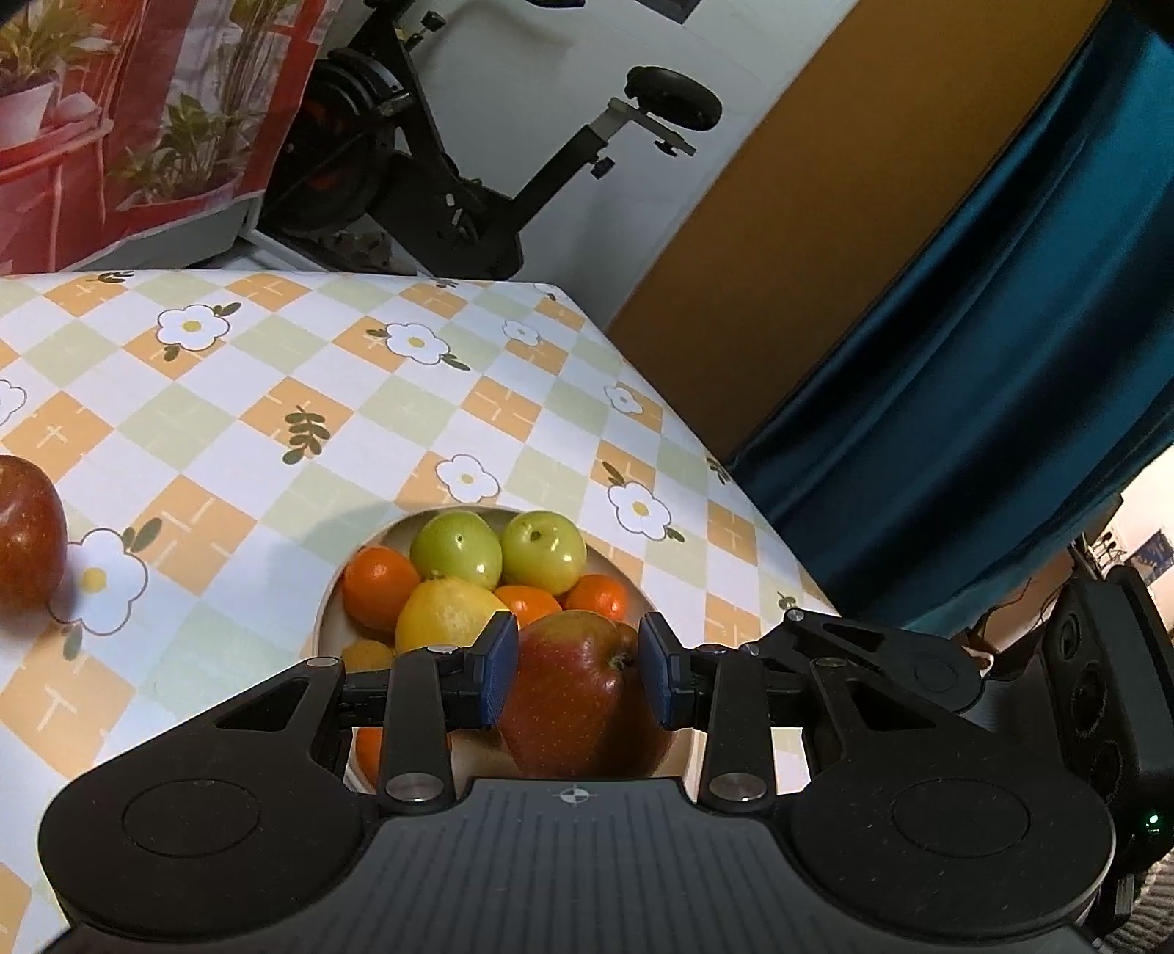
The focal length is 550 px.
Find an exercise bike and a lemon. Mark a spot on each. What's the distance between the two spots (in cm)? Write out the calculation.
Exercise bike: at (344, 164), depth ≈ 102.0 cm
Lemon: at (442, 610), depth ≈ 20.6 cm
Offset across the image ≈ 94.6 cm
Depth offset = 102.0 - 20.6 = 81.4 cm
Total distance = sqrt(offset across the image^2 + depth offset^2) = sqrt(94.6^2 + 81.4^2) = 124.8 cm
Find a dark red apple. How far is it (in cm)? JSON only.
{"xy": [577, 717], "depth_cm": 14.5}
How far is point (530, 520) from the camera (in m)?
0.286
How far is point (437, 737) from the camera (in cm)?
7.3
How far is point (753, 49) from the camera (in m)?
0.938
